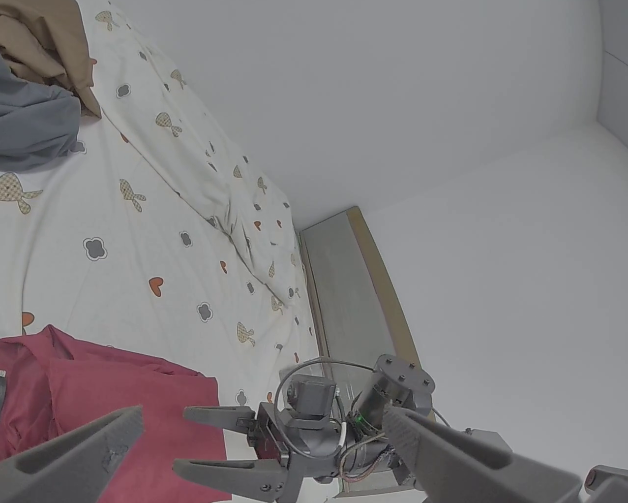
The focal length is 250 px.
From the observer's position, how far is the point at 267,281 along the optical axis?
2.898 ft

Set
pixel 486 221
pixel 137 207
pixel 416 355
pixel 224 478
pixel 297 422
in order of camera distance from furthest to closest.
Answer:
1. pixel 486 221
2. pixel 416 355
3. pixel 137 207
4. pixel 297 422
5. pixel 224 478

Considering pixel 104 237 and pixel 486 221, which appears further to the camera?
pixel 486 221

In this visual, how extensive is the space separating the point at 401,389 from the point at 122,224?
527mm

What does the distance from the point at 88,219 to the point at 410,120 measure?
142.6cm

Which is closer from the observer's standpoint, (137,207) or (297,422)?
(297,422)

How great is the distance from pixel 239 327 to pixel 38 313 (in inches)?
19.52

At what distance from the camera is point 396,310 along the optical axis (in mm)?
1247

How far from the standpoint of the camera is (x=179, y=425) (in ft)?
0.934

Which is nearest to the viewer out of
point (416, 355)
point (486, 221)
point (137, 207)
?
point (137, 207)

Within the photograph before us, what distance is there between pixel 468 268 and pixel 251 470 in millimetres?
1498

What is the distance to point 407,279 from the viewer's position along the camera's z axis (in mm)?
1404

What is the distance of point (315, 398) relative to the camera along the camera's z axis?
19.8 cm

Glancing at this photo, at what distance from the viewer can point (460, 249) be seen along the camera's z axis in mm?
1405

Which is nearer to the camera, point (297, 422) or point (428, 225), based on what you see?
point (297, 422)

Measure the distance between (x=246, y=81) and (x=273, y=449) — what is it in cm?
117.9

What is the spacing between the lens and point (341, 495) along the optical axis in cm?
73.9

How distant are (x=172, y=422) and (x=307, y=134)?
124.0 centimetres

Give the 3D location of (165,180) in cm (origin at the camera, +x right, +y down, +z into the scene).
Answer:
(-38.9, -20.2, 60.7)

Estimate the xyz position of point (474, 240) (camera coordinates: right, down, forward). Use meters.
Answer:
(0.934, -0.080, 1.407)

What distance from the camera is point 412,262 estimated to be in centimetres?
145.7

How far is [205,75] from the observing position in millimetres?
866

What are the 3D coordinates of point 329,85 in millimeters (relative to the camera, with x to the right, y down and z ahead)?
(94, -725, 1047)
